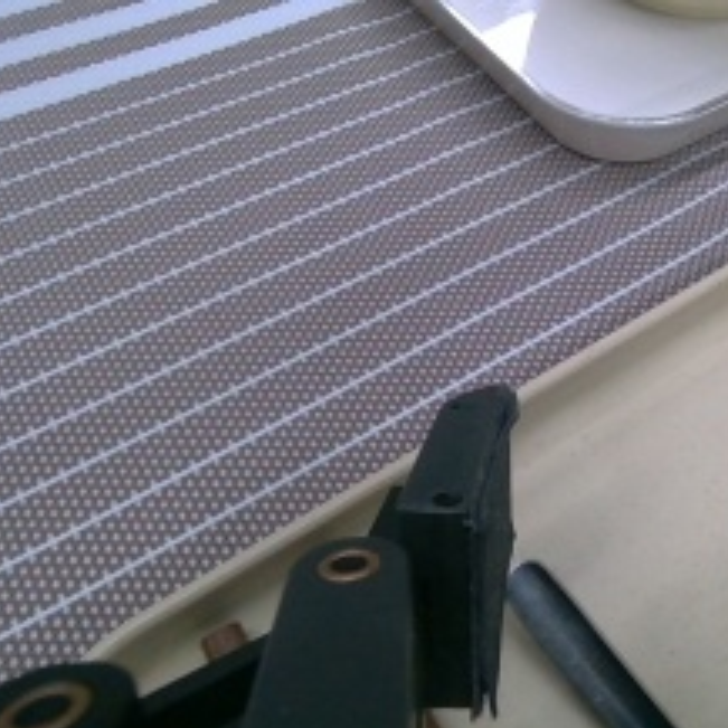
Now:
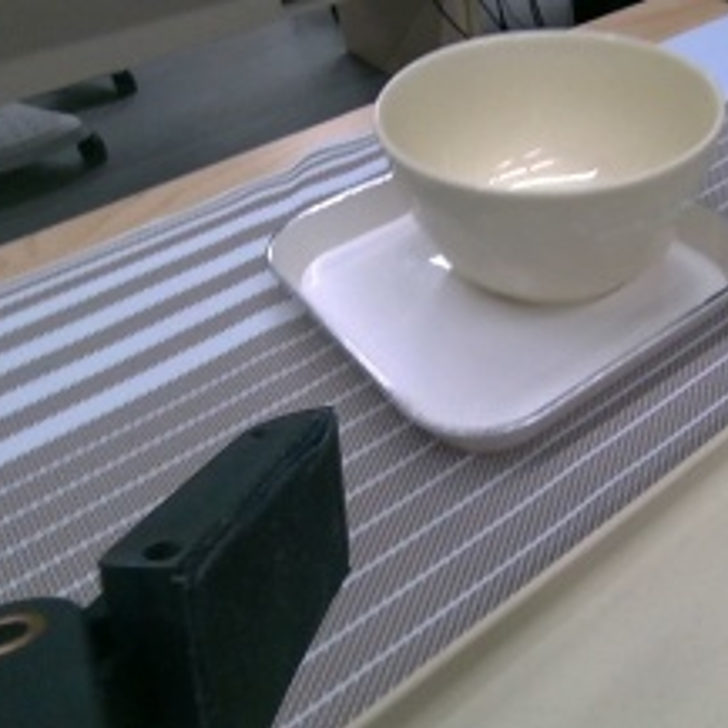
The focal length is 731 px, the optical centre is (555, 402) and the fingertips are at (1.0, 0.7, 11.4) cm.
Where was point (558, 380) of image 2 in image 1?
[696, 92]
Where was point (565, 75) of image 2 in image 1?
out of view
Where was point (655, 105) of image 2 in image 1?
out of view
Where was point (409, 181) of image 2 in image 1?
out of view
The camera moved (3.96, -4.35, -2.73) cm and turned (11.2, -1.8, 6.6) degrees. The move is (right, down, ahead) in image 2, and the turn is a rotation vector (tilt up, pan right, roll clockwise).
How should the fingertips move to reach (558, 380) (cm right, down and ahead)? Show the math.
Same point in image 1: (696, 92)
Lens distortion: small
Corrected for the turn = (696, 92) rotated by (-11.2, 1.8, -6.6) degrees = (684, 234)
Shift in y = 234 − 380 = -146 px
Pixels from centre = 234 − 402 = -168 px
Depth = (focal length × move down − pixels from centre × move ahead) ÷ shift = (731 × (-4.35) − (-168) × (-2.73)) ÷ (-146) = (-3179.85 − 458.64) ÷ (-146) = -3638.49 ÷ (-146) = 24.9 cm
Right of the camera = (x − centre x) × depth ÷ focal length = (558 − 555) × 24.9 ÷ 731 = 0.1 cm
Down from the camera = (y − centre y) × depth ÷ focal length = (380 − 402) × 24.9 ÷ 731 = -0.7 cm
Offset = (right, down, depth) − fingertips = (0.1, -0.7, 24.9) − (1.0, 0.7, 11.4) = (-0.9, -1.4, 13.5) cm
Between the fingers? no
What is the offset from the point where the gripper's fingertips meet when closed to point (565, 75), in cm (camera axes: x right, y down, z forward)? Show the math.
Same point in image 1: out of view, so can't triangulate
Depth ≈ 29.5 cm
Right of the camera = (x − centre x) × depth ÷ focal length = (565 − 555) × 29.5 ÷ 731 = 0.4 cm
Down from the camera = (y − centre y) × depth ÷ focal length = (75 − 402) × 29.5 ÷ 731 = -13.2 cm
Offset = (right, down, depth) − fingertips = (0.4, -13.2, 29.5) − (1.0, 0.7, 11.4) = (-0.6, -13.9, 18.1) cm
Between the fingers? no
